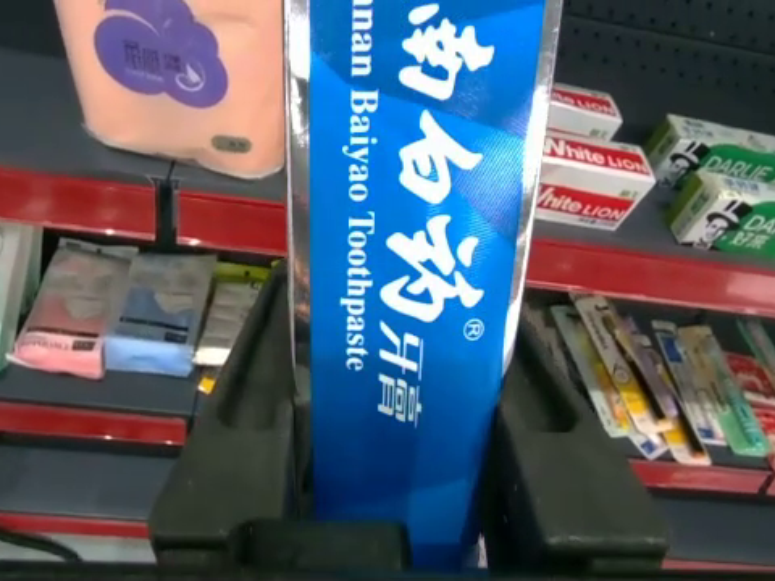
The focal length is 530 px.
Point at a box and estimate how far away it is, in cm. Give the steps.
Position in the image: (596, 171)
Opposite edges: (589, 227), (603, 141)
Apparent size = √((603 − 589)² + (227 − 141)²) = 87 px
Real size ≈ 6.6 cm
Distance = focal length × real size / apparent size = 530 × 6.6 / 87 = 40.2 cm
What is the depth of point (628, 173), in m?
0.39
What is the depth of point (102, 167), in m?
0.38
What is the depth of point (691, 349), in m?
0.91
